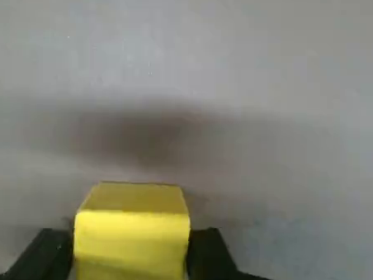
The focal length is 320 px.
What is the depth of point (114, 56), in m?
0.174
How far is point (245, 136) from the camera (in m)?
0.179
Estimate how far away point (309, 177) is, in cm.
18.2
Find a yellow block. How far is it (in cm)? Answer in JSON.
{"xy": [130, 251], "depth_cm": 13.3}
